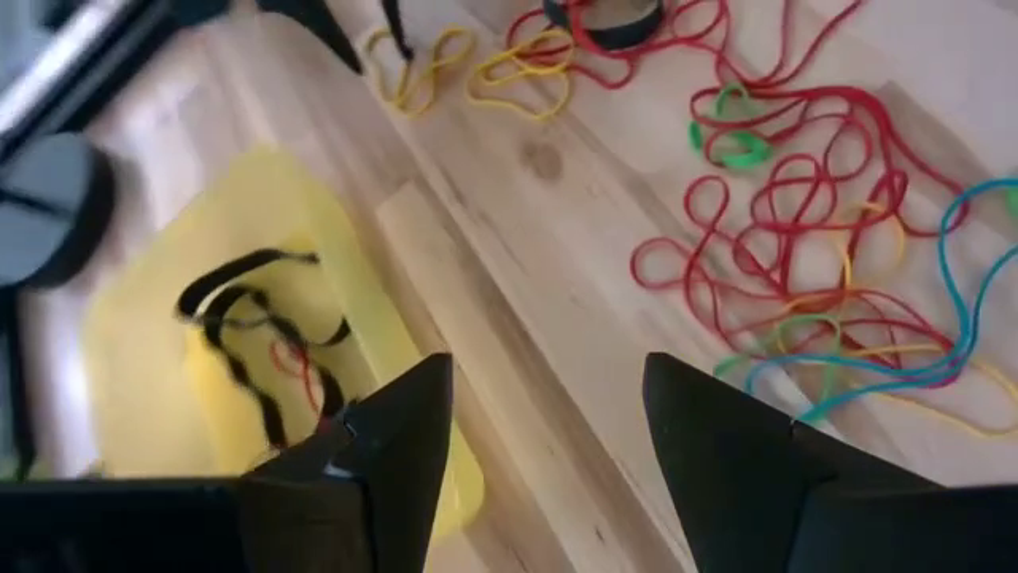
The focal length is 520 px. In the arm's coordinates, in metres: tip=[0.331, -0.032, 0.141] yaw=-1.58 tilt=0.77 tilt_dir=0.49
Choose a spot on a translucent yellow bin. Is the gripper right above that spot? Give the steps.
Translucent yellow bin: at (175, 414)
Spot straight below the gripper: (672, 422)
Offset right in the image ≈ -0.319 m
Offset up in the image ≈ 0.011 m
Image right, in the arm's axes = (cos(yaw), sin(yaw)) = (cos(-1.58), sin(-1.58)) = (-0.009, -1.000)
Image up, in the arm's axes = (-sin(yaw), cos(yaw)) = (1.000, -0.009)
Move = offset right * image right + offset up * image up = -0.319 * (-0.009, -1.000) + 0.011 * (1.000, -0.009) = (0.014, 0.319) m
New position = tip + move = (0.331, -0.032) + (0.014, 0.319) = (0.345, 0.287) m
Distance to move = sqrt(0.014^2 + 0.319^2) = 0.319 m
Lined up (within 0.02 m)? 0.319 >= 0.02, so no
